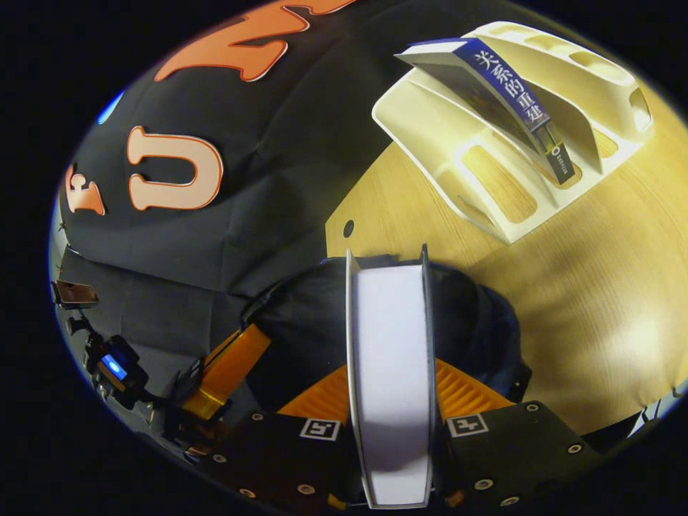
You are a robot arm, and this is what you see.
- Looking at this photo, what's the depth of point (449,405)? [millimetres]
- 75 millimetres
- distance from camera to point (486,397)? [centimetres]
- 7.2 centimetres
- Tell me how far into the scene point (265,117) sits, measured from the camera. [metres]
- 0.371 metres
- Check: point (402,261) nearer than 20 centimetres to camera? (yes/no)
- No
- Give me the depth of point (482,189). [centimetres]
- 30.9 centimetres
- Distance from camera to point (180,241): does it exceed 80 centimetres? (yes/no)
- No
